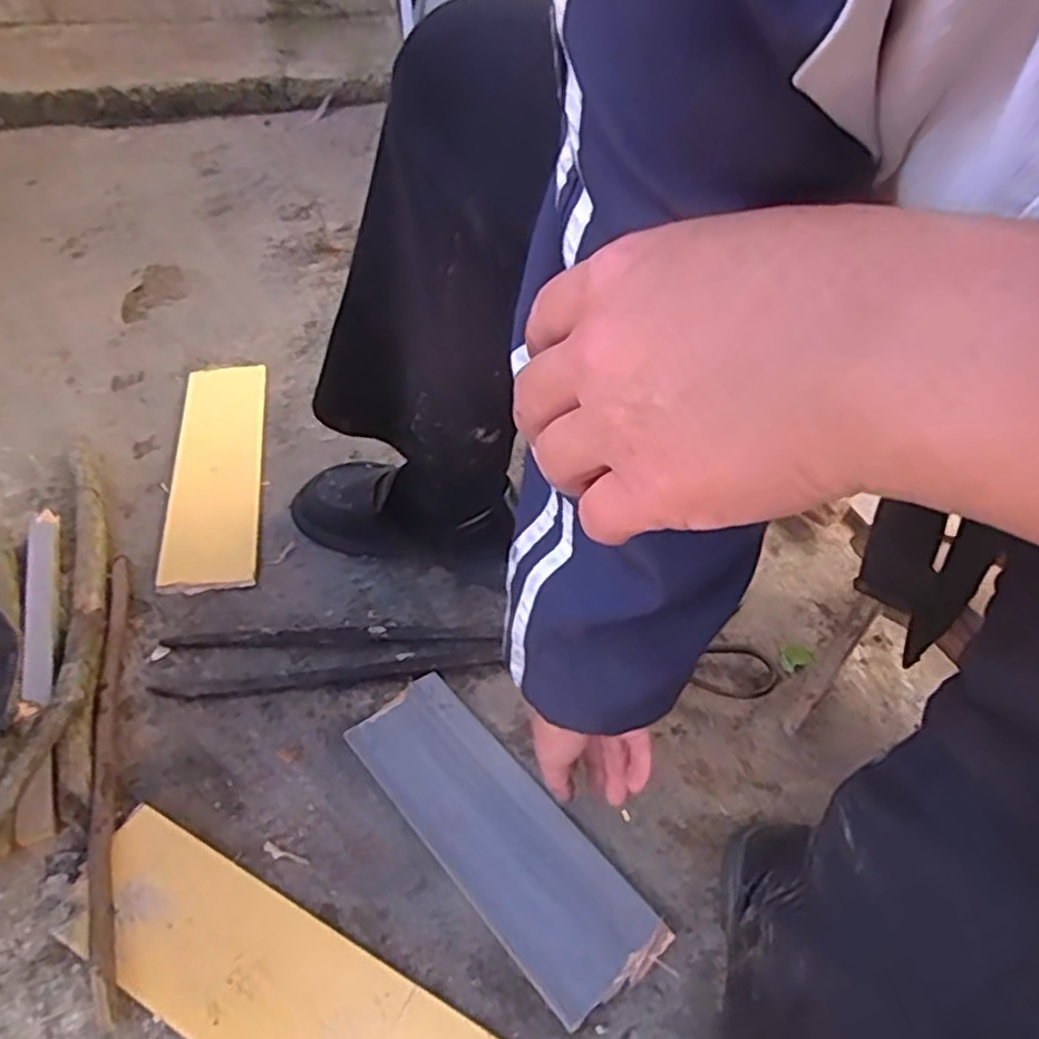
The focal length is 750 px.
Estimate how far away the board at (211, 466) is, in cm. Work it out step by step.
Edges: (228, 366), (202, 592)
Actual size ≈ 23.4 cm
Size in the image = sqrt((228 - 202)^2 + (592 - 366)^2) = 227 px
Distance from the camera = focal length * actual size / size in the image = 750 * 23.4 / 227 = 77.3 cm
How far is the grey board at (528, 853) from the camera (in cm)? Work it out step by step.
Edges: (394, 698), (624, 987)
Actual size ≈ 25.8 cm
Size in the image = sqrt((624 - 394)^2 + (987 - 698)^2) = 369 px
Distance from the camera = focal length * actual size / size in the image = 750 * 25.8 / 369 = 52.4 cm
